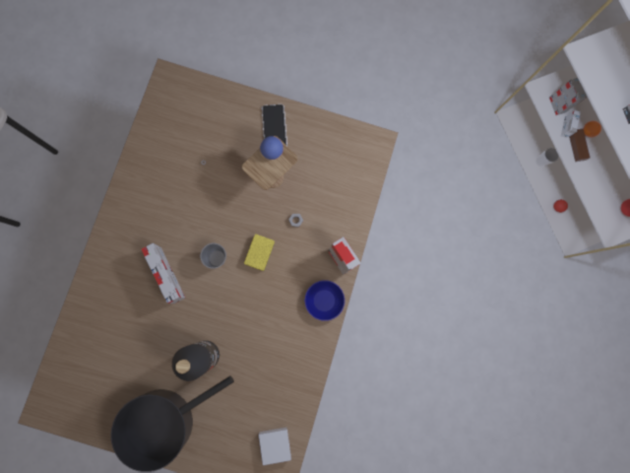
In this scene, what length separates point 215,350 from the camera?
1.42 m

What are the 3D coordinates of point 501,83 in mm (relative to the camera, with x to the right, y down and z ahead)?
(952, -782, 2512)

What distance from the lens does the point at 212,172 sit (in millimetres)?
1564

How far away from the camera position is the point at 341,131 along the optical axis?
1.60 m

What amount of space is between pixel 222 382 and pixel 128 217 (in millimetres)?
596

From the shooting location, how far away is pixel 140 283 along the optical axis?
59.13 inches

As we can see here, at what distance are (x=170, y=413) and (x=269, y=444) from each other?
0.30 m

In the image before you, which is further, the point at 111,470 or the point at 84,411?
the point at 111,470

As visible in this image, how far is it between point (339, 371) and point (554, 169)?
1453 mm

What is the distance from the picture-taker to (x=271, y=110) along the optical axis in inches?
62.81

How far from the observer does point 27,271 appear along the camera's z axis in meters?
2.26

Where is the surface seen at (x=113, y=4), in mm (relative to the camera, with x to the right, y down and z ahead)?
(-1014, -1167, 2477)

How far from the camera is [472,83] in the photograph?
2504mm

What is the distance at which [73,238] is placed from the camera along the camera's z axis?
229.3 cm

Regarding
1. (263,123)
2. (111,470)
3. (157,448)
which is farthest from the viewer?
(111,470)

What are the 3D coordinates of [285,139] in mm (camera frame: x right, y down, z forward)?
(-93, -312, 1583)

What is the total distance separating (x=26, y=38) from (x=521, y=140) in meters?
2.51

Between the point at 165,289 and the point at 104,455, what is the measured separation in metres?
1.21

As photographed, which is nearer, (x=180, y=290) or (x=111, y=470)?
(x=180, y=290)

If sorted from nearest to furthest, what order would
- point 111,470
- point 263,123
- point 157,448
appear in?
point 157,448 < point 263,123 < point 111,470

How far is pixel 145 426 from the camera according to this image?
4.716ft

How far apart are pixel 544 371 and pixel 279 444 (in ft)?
4.84
